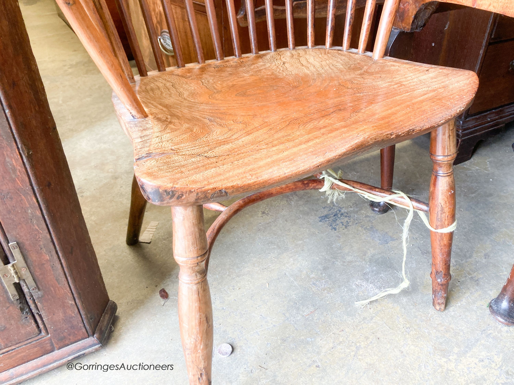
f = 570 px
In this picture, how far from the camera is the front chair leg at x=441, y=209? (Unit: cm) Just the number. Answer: 110.8
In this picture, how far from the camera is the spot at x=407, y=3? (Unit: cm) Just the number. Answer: 120.7
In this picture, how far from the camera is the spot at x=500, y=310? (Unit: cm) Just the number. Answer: 120.0
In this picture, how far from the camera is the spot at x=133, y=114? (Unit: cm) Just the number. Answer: 92.7
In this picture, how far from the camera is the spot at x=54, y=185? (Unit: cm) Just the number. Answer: 104.9
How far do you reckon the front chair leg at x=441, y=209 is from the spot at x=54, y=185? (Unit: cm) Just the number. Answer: 73.6
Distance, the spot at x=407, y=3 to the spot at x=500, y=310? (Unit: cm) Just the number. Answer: 67.8
